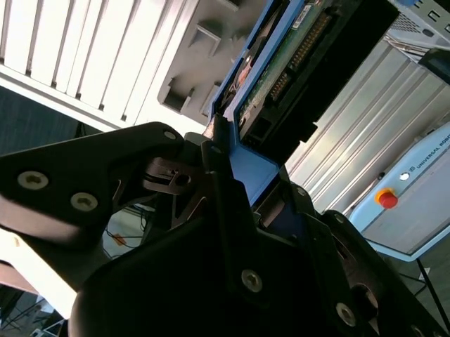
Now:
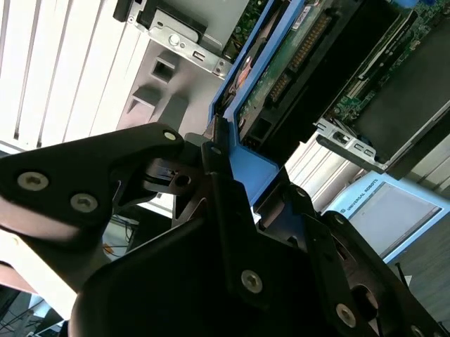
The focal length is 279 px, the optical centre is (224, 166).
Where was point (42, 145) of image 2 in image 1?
[81, 95]
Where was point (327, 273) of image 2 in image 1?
on the gripper
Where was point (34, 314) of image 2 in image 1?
[42, 309]
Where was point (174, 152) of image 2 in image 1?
on the gripper
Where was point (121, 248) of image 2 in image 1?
[135, 238]
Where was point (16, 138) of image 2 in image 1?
[53, 87]
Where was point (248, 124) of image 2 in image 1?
moved
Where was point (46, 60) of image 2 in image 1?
out of view
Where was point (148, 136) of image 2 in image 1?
on the gripper
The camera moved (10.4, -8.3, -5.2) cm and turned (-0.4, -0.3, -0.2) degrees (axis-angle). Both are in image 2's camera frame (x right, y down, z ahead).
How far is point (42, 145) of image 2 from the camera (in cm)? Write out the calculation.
In image 1: (81, 95)
Lens distortion: small
Corrected for the turn = (81, 95) rotated by (0.4, 0.3, 0.2) degrees = (83, 93)
Parallax in y = 93 - 145 = -52 px
Pixels from centre = 93 - 166 = -73 px
Depth = (focal length · move down - pixels from centre · move ahead) / parallax = (279 · (-8.3) - (-73) · (-5.2)) / (-52) = (-2315.7 - 379.6) / (-52) = -2695.3 / (-52) = 51.8 cm
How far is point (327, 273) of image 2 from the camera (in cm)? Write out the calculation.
In image 1: it moves with the camera, so can't triangulate
Estimated depth ≈ 8.0 cm
